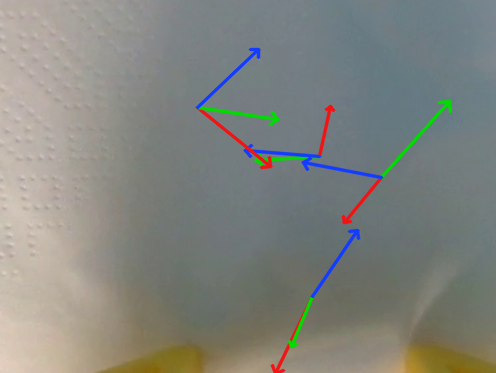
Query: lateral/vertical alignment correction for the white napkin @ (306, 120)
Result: 0 cm to the right and 5 cm up.
